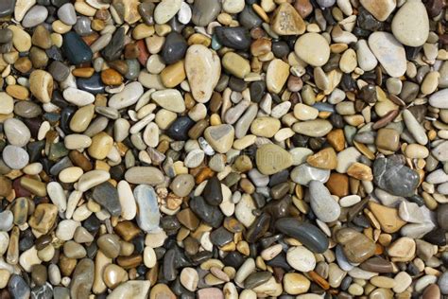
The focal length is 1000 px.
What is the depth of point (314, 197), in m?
0.78
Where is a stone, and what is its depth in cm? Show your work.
Location: (202, 71)
Opposite edges: (199, 44), (204, 102)
Span in pixels = √((204 − 199)² + (102 − 44)²) = 58 px
Real span ≈ 4.6 cm
Distance = focal length × real span / span in pixels = 1000 × 4.6 / 58 = 79.3 cm
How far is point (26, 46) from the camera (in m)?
0.80
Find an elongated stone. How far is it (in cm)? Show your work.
Location: (303, 234)
Opposite edges: (278, 219), (327, 246)
Span in pixels = √((327 − 278)² + (246 − 219)²) = 56 px
Real span ≈ 4.4 cm
Distance = focal length × real span / span in pixels = 1000 × 4.4 / 56 = 78.6 cm
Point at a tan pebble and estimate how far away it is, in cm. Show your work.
Location: (100, 146)
Opposite edges: (94, 157), (107, 134)
Span in pixels = √((107 − 94)² + (157 − 134)²) = 26 px
Real span ≈ 2.1 cm
Distance = focal length × real span / span in pixels = 1000 × 2.1 / 26 = 80.8 cm
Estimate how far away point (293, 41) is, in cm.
79.8
